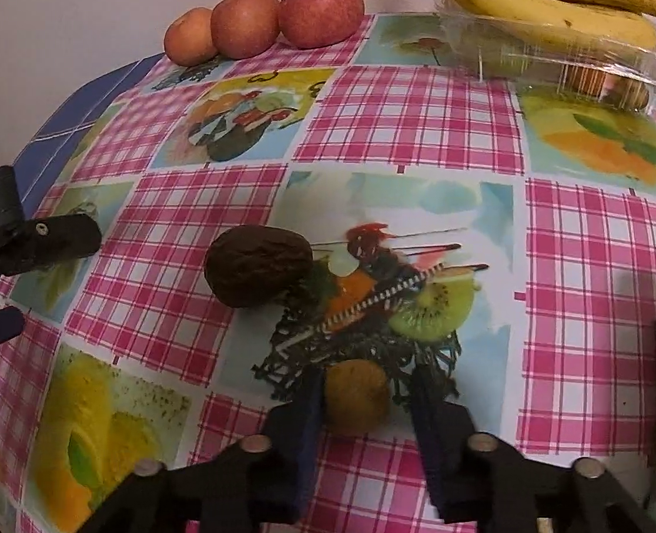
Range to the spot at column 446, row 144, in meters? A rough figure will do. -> 0.18 meters
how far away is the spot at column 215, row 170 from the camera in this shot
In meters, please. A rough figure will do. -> 0.22 meters
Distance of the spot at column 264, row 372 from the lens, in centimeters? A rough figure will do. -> 14 centimeters
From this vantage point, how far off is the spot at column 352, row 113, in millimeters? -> 212 millimeters
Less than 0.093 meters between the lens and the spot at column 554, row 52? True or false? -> false
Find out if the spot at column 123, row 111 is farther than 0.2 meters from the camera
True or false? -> true
